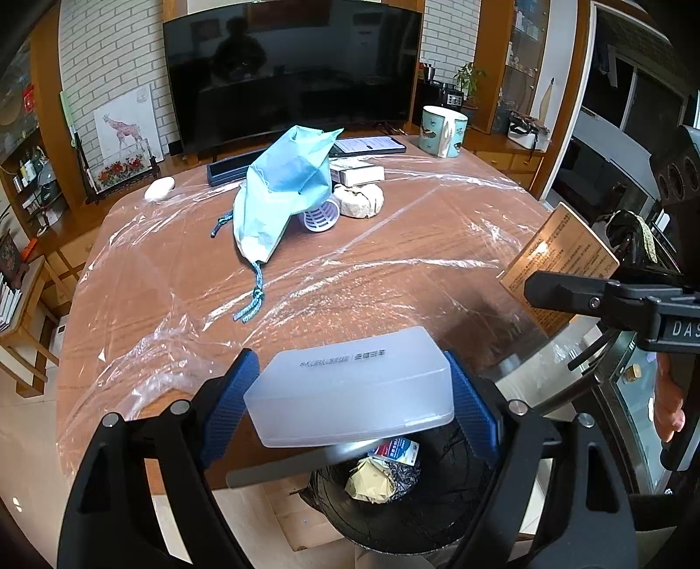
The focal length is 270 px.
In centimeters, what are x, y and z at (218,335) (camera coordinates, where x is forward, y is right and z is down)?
(19.2, -10.0, 3.8)

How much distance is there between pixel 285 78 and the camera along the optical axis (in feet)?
3.077

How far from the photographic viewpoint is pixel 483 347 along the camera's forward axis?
0.194 meters

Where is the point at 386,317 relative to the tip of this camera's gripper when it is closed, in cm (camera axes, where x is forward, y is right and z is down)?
(8.0, 3.2, -1.0)

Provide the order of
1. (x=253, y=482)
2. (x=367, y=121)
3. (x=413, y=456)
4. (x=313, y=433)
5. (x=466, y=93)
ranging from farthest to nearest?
(x=466, y=93)
(x=367, y=121)
(x=413, y=456)
(x=253, y=482)
(x=313, y=433)

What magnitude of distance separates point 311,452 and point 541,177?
271.3cm

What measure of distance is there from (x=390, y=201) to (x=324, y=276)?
14.6 cm

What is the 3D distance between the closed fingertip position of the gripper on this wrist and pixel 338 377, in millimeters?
32

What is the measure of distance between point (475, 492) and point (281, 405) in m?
0.334

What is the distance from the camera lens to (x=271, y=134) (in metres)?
1.189

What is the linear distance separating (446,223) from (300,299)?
191mm

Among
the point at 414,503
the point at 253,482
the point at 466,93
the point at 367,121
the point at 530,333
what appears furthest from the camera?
the point at 466,93

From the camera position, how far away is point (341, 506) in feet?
0.939

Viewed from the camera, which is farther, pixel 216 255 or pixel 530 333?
pixel 216 255

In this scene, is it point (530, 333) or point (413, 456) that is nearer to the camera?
point (530, 333)

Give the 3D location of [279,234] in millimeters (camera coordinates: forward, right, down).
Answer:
(218, -56, -43)

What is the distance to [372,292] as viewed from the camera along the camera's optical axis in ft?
0.741

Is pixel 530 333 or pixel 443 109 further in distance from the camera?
pixel 443 109

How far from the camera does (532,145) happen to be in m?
1.548

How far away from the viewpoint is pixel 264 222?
8.30 inches

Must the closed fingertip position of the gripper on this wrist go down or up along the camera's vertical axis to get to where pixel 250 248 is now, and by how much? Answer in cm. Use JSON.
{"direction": "up", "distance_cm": 6.7}

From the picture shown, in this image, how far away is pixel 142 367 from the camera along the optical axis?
0.163 metres

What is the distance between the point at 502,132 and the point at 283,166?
7.686ft

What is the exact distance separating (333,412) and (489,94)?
2280mm

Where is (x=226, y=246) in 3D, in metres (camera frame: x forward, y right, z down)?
(0.257, -0.124, -0.041)

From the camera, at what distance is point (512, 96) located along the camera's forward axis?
1.537 meters

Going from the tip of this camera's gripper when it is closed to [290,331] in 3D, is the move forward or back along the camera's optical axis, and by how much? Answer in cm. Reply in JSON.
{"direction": "forward", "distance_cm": 6.8}
